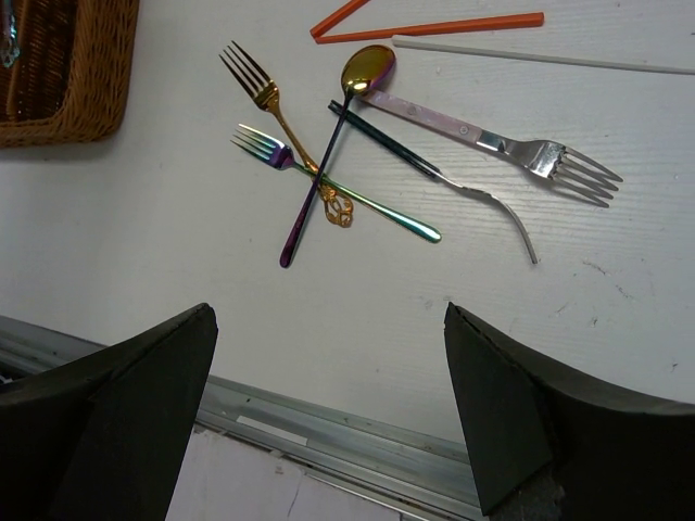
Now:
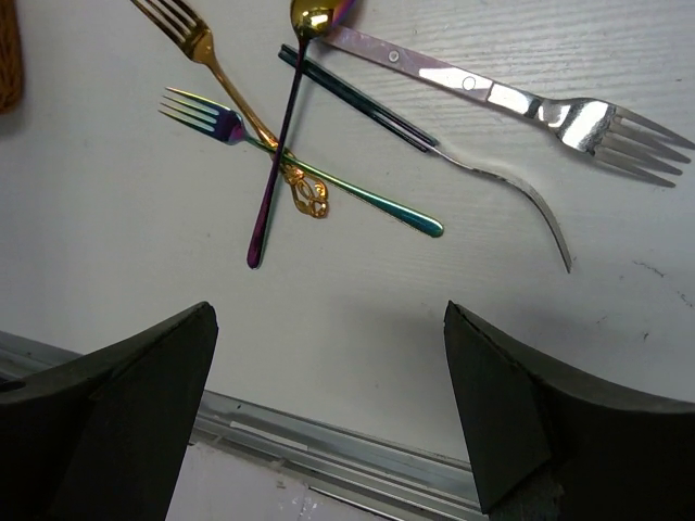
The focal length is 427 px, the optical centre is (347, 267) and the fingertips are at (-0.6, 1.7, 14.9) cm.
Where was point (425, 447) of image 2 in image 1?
[415, 431]
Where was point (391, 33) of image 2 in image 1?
[411, 97]
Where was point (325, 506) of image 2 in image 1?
[319, 491]
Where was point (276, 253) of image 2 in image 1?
[305, 255]
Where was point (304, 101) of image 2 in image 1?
[343, 140]
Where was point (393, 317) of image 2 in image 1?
[396, 308]
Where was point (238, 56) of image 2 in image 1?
[297, 108]
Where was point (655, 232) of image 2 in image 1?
[597, 240]
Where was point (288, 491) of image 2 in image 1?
[285, 476]
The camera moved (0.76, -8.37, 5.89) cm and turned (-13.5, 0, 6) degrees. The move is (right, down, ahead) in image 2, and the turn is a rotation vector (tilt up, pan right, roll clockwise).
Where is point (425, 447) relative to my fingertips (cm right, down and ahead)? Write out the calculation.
Match in image 1: (415, 431)
Lens distortion: small
Corrected for the turn = (415, 431) rotated by (13.5, 0, -6) degrees = (422, 316)
Disparity in y = 316 - 447 = -131 px
Pixels from centre = 316 - 267 = 49 px
Depth = (focal length * move down - pixels from centre * move ahead) / disparity = (427 * (-8.37) - 49 * 5.89) / (-131) = (-3573.99 - 288.61) / (-131) = -3862.6 / (-131) = 29.5 cm
Right of the camera ≈ 5.4 cm
Down from the camera ≈ 12.6 cm
From the fingertips = (right, down, depth) - fingertips = (5.4, 12.6, 29.5) - (-0.6, 1.7, 14.9) = (6.0, 10.9, 14.6) cm
If I closed now, would that point be between the fingertips? no
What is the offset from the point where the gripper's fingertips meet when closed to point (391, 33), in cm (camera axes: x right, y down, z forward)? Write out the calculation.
Match in image 1: (411, 97)
Lens distortion: small
Corrected for the turn = (411, 97) rotated by (13.5, 0, -6) degrees = (393, -41)
Disparity in y = -41 - 33 = -74 px
Pixels from centre = -41 - 267 = -308 px
Depth = (focal length * move down - pixels from centre * move ahead) / disparity = (427 * (-8.37) - (-308) * 5.89) / (-74) = (-3573.99 - (-1814.12)) / (-74) = -1759.87 / (-74) = 23.8 cm
Right of the camera ≈ 2.5 cm
Down from the camera ≈ -13.2 cm
From the fingertips = (right, down, depth) - fingertips = (2.5, -13.2, 23.8) - (-0.6, 1.7, 14.9) = (3.1, -14.9, 8.9) cm
If I closed now, would that point be between the fingertips? no
